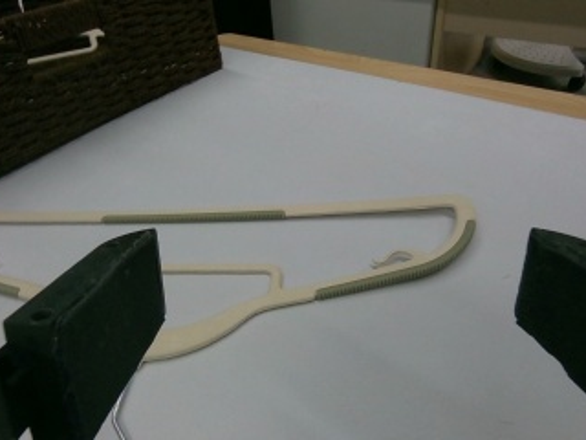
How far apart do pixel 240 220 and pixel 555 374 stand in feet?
0.71

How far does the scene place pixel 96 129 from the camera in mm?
442

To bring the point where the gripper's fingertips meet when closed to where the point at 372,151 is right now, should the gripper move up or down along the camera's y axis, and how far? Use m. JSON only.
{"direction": "up", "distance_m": 0.068}

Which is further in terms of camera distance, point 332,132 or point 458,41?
point 458,41

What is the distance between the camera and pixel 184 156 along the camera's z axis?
1.255ft

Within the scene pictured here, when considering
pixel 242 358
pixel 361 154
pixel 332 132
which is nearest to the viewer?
pixel 242 358

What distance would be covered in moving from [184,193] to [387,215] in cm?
16.9

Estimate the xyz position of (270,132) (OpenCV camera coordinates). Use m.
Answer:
(-0.022, -0.087, 0.399)

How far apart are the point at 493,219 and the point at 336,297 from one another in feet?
0.42

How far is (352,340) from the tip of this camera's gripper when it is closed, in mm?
125

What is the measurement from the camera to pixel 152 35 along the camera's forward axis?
0.45m

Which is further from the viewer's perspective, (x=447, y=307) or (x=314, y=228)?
(x=314, y=228)

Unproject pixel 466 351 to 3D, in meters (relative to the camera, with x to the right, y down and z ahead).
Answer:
(0.092, 0.069, 0.207)

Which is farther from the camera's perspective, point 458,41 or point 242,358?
point 458,41

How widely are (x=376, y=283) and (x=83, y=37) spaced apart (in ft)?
1.23

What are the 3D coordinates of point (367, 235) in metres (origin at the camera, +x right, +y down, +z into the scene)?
(0.052, 0.011, 0.278)

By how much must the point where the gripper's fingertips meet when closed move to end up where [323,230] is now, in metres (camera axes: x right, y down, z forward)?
(0.010, 0.001, 0.175)

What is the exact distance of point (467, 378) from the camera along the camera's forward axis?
0.645 feet

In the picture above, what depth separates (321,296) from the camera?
0.791 feet

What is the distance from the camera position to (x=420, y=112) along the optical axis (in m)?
0.40

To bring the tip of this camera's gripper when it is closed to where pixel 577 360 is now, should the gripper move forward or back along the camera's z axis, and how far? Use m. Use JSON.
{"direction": "back", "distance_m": 0.034}

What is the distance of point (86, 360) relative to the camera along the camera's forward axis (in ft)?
0.22

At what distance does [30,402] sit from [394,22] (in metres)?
1.61

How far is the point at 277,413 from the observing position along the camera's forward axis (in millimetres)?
195

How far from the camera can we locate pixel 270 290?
25.1cm

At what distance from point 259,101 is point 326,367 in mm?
327

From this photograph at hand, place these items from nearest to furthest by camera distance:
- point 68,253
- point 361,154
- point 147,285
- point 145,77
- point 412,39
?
point 147,285, point 68,253, point 361,154, point 145,77, point 412,39
